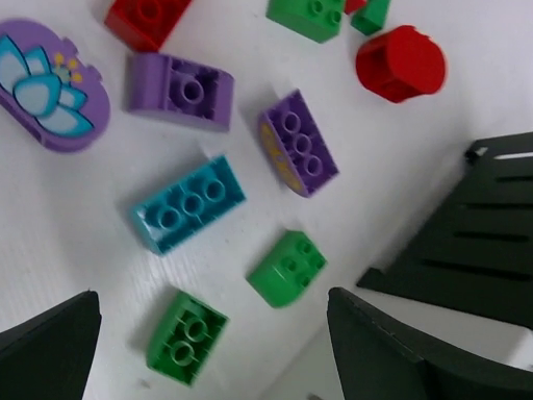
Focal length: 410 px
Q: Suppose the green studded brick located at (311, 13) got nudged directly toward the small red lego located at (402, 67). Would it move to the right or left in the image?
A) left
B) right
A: B
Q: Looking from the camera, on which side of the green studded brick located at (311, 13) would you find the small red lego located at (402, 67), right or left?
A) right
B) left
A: A
